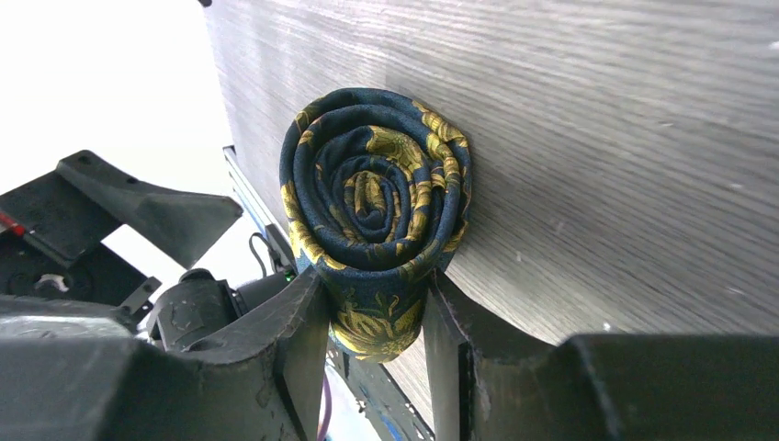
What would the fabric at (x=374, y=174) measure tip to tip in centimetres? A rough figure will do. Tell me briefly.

Physically, the fabric at (x=374, y=174) is about 10 centimeters in length.

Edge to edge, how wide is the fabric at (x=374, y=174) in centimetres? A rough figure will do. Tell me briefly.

The real-world width of the fabric at (x=374, y=174) is close to 6 centimeters.

